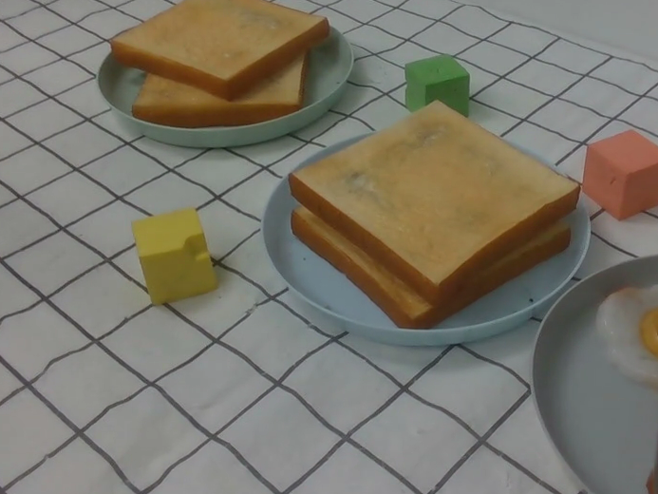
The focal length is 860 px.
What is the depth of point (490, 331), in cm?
43.2
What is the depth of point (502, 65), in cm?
67.2
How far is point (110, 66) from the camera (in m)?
0.638
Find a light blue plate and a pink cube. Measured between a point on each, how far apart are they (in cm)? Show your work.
Light blue plate: at (520, 299), depth ≈ 46.5 cm
Pink cube: at (626, 176), depth ≈ 50.0 cm
Difference across the image ≈ 9.6 cm
Depth difference = 50.0 − 46.5 = 3.5 cm
Straight-line distance = √(difference across the image² + depth difference²) = √(9.6² + 3.5²) = 10.2 cm
